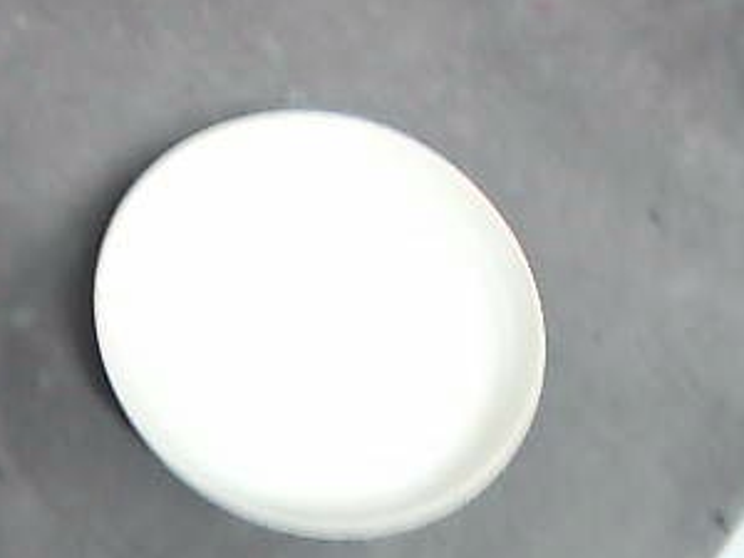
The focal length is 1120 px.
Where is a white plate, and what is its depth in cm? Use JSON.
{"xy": [321, 318], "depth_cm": 51.9}
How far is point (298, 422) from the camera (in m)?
0.50
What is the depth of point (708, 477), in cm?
55.2
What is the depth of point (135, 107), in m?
0.54
